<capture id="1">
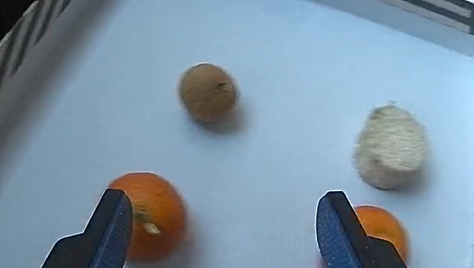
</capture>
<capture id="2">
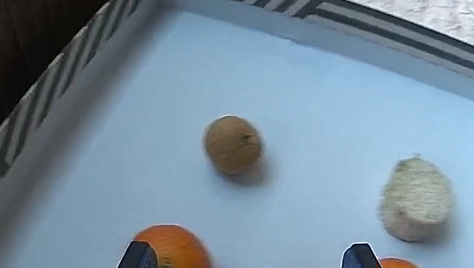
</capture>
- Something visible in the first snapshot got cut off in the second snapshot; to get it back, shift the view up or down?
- Down
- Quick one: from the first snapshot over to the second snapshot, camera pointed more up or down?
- Up
